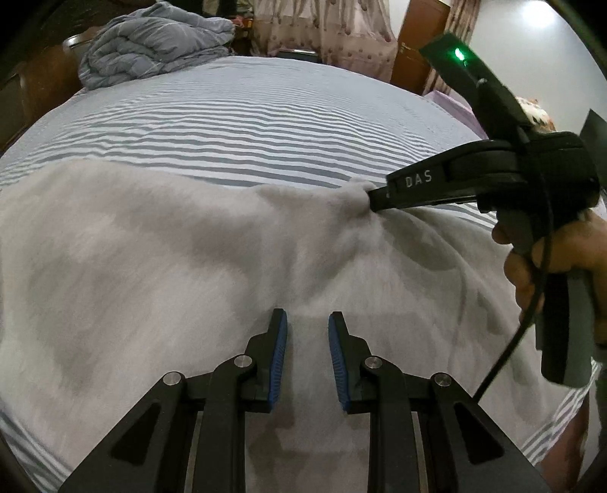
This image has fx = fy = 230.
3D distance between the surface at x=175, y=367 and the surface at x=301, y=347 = 67 mm
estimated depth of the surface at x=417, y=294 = 148 mm
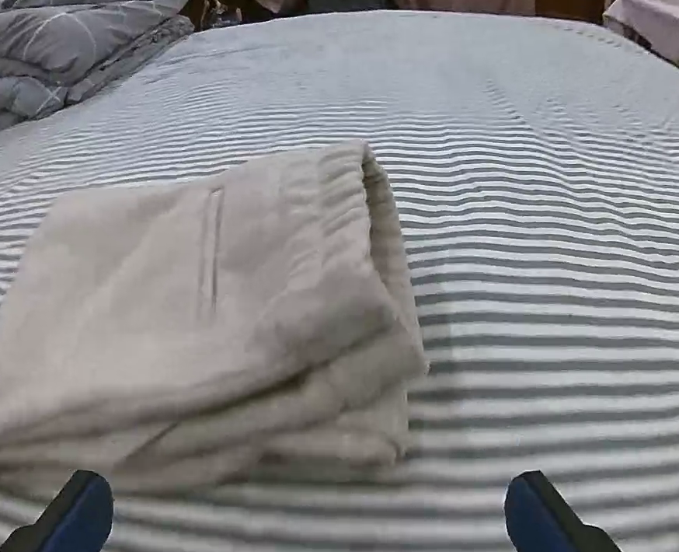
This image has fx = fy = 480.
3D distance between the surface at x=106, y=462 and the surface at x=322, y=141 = 406 mm
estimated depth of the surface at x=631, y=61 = 870 mm
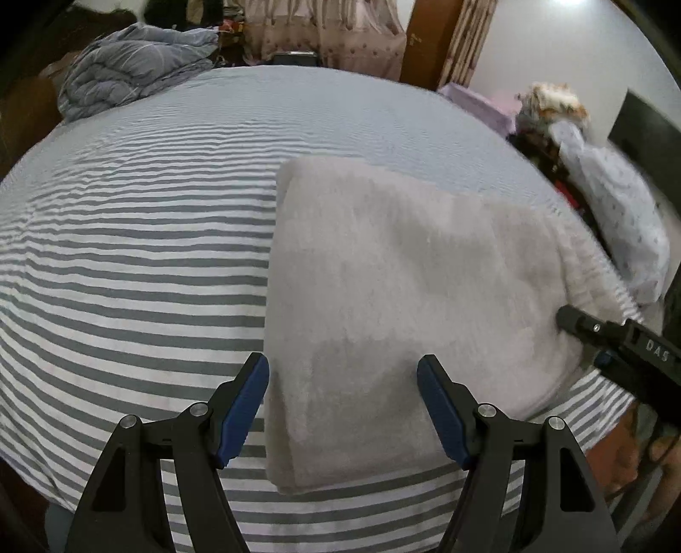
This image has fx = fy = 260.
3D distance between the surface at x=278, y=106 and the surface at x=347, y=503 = 644 mm
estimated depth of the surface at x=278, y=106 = 463 mm
